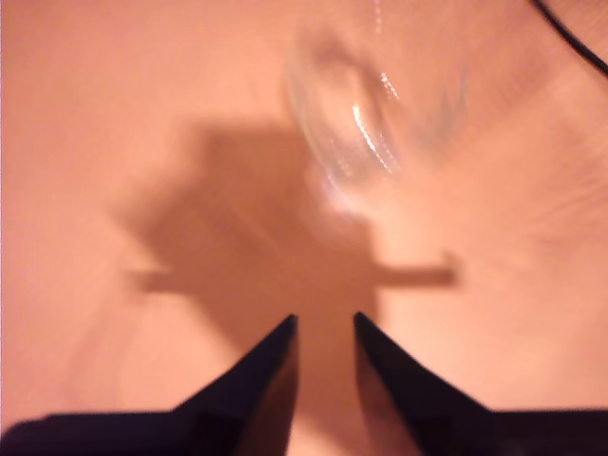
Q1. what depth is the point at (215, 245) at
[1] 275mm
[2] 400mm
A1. 1

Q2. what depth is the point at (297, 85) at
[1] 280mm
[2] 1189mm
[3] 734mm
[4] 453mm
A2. 1

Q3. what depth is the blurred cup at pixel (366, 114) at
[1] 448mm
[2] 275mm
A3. 2

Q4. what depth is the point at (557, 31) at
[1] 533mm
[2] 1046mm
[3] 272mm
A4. 3

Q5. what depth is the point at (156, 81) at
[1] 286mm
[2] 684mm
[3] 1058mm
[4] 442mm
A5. 1

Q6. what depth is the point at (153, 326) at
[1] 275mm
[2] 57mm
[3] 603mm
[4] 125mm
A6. 1

